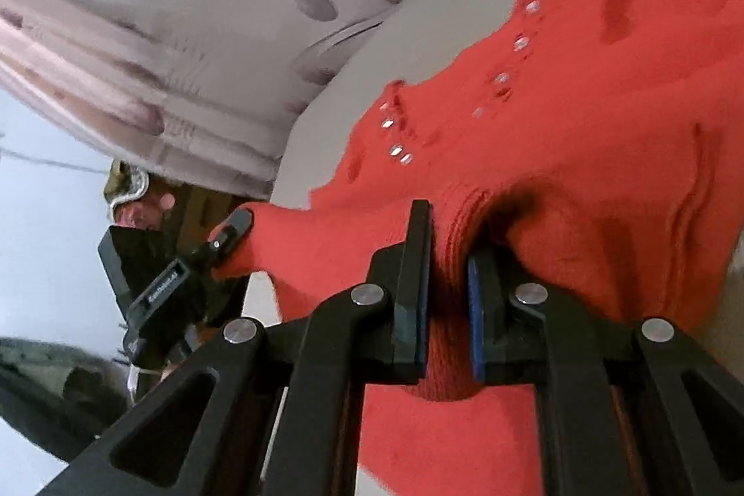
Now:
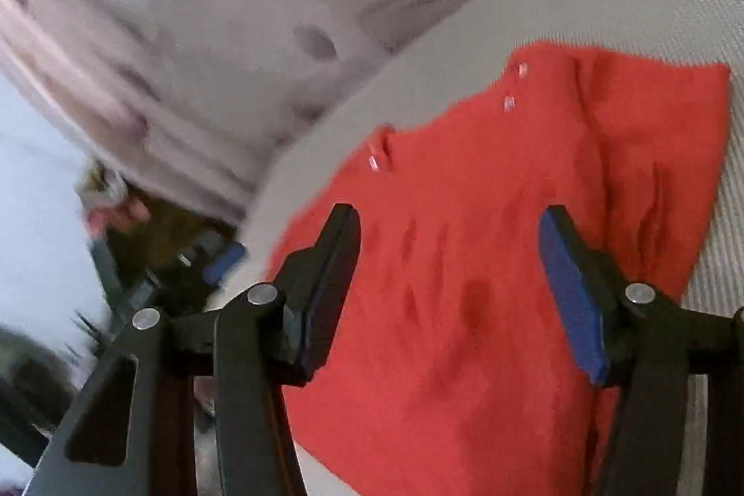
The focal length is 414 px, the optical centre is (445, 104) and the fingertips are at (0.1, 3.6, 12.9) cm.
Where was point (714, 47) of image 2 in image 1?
out of view
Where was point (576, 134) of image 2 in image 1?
[599, 75]
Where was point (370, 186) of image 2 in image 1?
[388, 147]
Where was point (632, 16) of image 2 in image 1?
out of view
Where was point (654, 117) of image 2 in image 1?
[686, 48]
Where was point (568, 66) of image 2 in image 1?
out of view
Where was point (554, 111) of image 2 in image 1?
[572, 47]
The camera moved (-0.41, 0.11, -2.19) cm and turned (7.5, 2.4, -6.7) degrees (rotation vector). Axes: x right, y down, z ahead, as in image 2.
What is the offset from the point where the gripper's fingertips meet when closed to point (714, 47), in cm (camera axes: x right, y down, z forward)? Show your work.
Same point in image 1: out of view, so can't triangulate
Estimated depth ≈ 16.7 cm
Right of the camera ≈ 12.9 cm
Down from the camera ≈ -2.8 cm
Offset = (right, down, depth) - fingertips = (12.9, -2.8, 16.7) - (0.1, 3.6, 12.9) = (12.8, -6.4, 3.8) cm
Between the fingers? no
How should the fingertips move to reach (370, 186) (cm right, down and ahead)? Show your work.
Same point in image 1: (388, 147)
Lens distortion: too large to triangulate
Estimated depth ≈ 36.0 cm
Right of the camera ≈ -6.7 cm
Down from the camera ≈ 7.3 cm
Offset = (right, down, depth) - fingertips = (-6.7, 7.3, 36.0) - (0.1, 3.6, 12.9) = (-6.8, 3.7, 23.1) cm
Between the fingers? no
